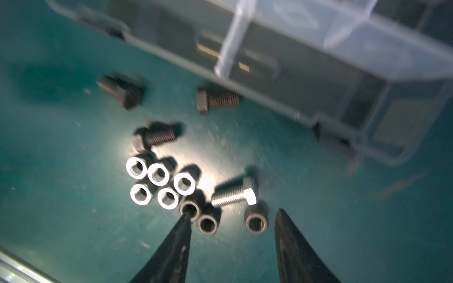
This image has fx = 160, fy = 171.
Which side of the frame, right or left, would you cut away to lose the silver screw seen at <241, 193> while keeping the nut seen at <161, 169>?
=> Right
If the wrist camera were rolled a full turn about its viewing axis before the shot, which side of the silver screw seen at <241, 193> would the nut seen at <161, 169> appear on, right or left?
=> Left
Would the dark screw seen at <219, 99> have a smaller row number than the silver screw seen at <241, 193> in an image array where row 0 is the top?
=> Yes
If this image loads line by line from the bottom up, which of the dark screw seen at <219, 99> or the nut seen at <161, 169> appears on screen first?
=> The nut
